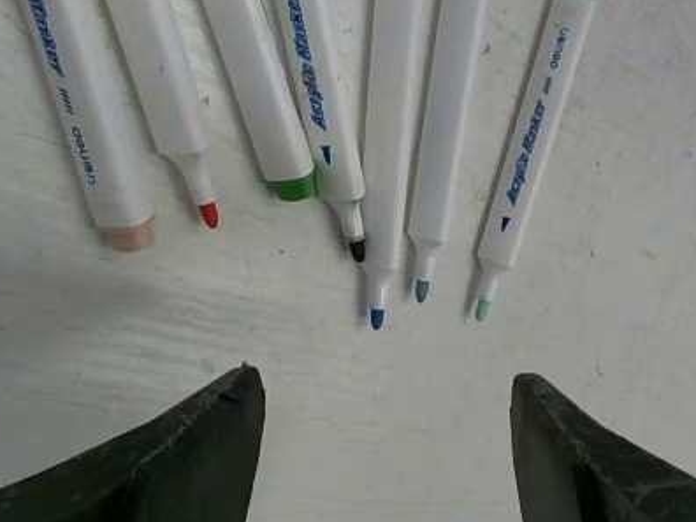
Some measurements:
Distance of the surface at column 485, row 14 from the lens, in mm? roughly 205 mm
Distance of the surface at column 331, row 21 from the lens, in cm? roughly 16.9 cm
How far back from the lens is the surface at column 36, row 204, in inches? roughly 6.2 in
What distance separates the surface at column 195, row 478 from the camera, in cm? roughly 10.6 cm
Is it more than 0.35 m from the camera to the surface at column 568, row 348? no
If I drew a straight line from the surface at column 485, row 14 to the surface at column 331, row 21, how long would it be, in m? roughly 0.060 m
